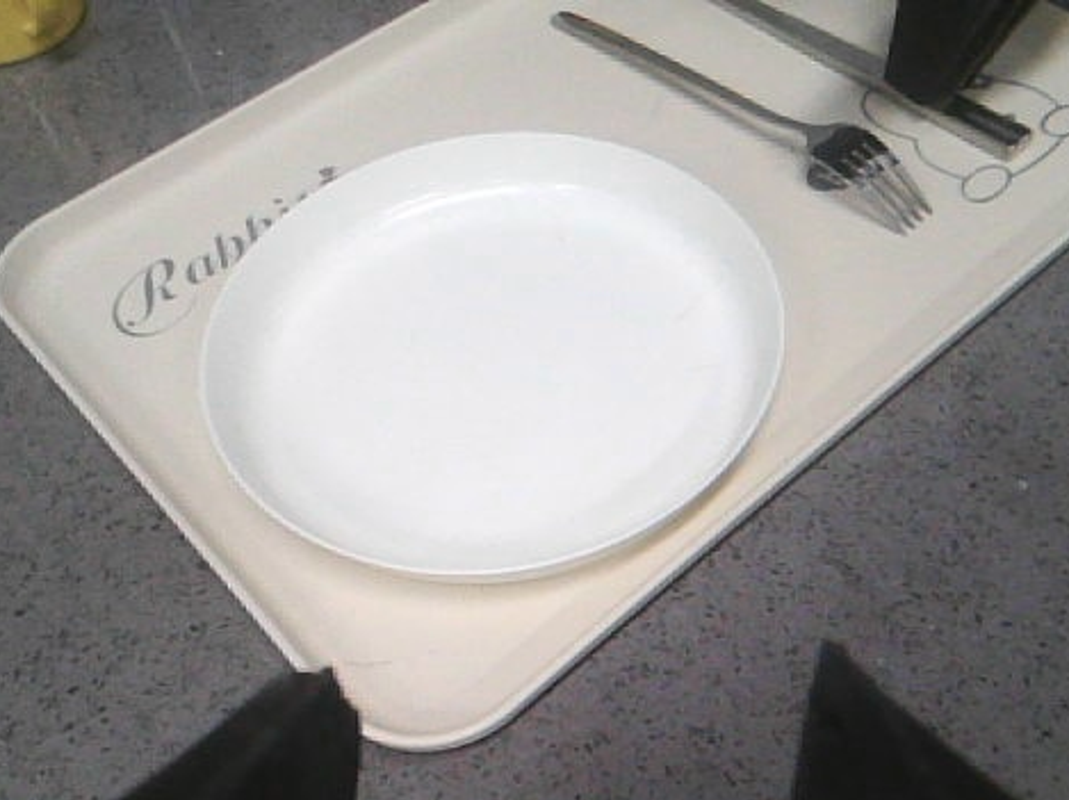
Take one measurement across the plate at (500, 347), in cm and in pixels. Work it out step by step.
True span ~ 18.1 cm
Edges: (203, 356), (780, 356)
Span in pixels = 780 - 203 = 577 px
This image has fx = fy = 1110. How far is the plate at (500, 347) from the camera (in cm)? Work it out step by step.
Distance = focal length * true span / span in pixels = 1110 * 18.1 / 577 = 34.8 cm
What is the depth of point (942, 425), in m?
0.344
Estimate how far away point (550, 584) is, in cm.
32.1
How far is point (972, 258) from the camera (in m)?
0.381
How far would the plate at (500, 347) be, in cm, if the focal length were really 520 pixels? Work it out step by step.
Distance = focal length * true span / span in pixels = 520 * 18.1 / 577 = 16.3 cm
